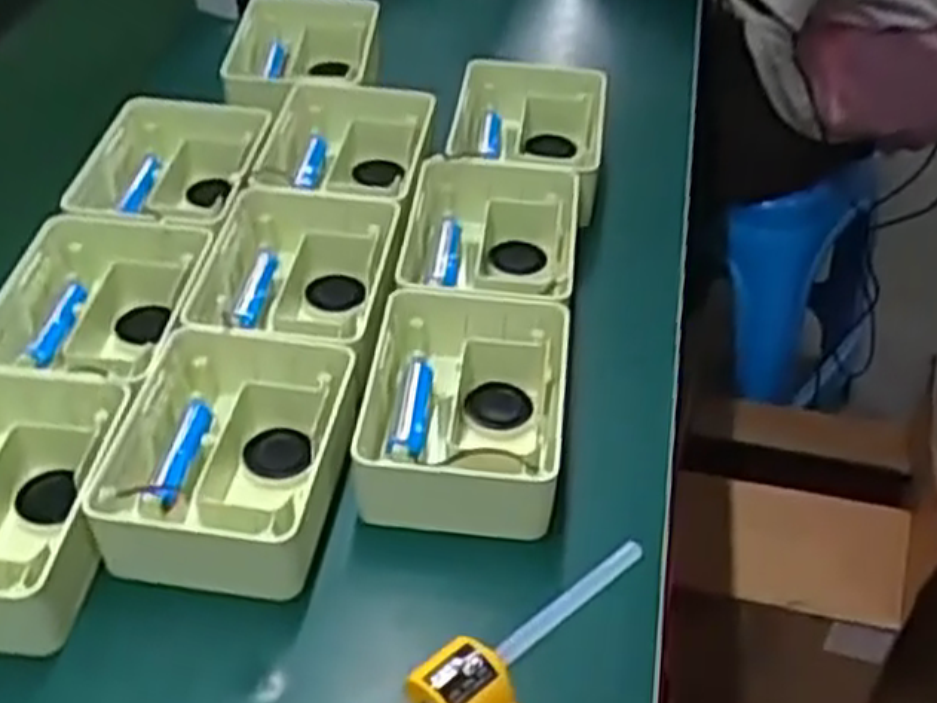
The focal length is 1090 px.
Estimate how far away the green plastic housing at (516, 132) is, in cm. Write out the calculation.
Endpoints: (579, 68), (579, 227)
True span ≈ 11.5 cm
Apparent span = 227 - 68 = 159 px
Distance = focal length * true span / apparent span = 1090 * 11.5 / 159 = 78.8 cm
